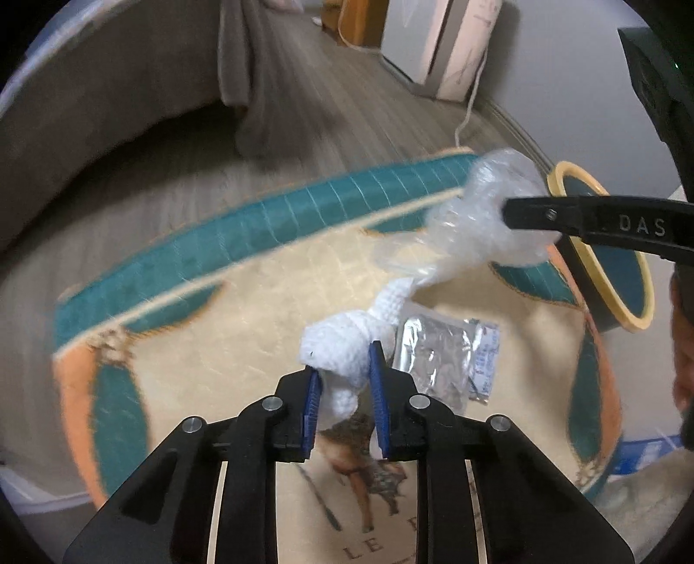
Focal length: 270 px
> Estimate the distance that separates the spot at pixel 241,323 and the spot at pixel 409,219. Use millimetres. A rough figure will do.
The spot at pixel 241,323 and the spot at pixel 409,219 are 150 mm apart.
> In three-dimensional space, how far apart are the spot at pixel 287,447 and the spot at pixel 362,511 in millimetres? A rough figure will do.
In the real scene, the spot at pixel 287,447 and the spot at pixel 362,511 are separated by 127 mm, point to point.
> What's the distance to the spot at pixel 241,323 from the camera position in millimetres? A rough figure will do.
The camera depth at the spot at pixel 241,323 is 169 mm.
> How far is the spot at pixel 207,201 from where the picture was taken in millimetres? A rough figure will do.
The spot at pixel 207,201 is at a depth of 489 mm.
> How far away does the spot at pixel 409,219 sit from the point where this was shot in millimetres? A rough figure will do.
The spot at pixel 409,219 is at a depth of 208 mm.
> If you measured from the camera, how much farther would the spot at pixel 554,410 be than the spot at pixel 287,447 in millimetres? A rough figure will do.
The depth offset of the spot at pixel 554,410 relative to the spot at pixel 287,447 is 95 mm.
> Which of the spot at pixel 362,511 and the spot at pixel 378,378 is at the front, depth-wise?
Looking at the spot at pixel 362,511 and the spot at pixel 378,378, what sits nearer the lens is the spot at pixel 378,378.
